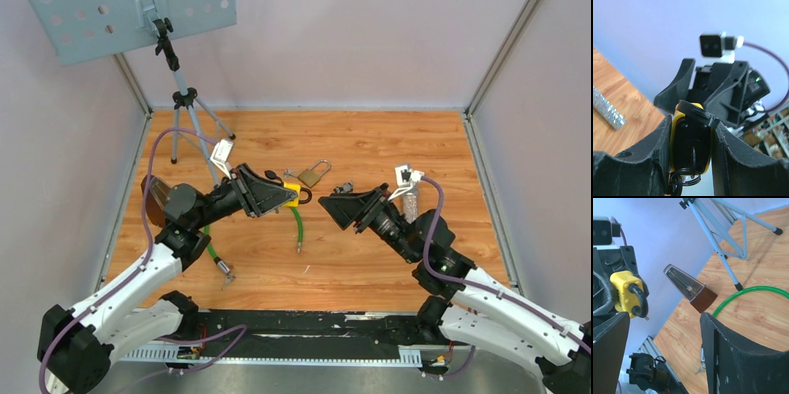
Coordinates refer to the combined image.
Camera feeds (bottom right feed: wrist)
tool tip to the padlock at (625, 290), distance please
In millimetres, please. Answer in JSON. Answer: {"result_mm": 56}
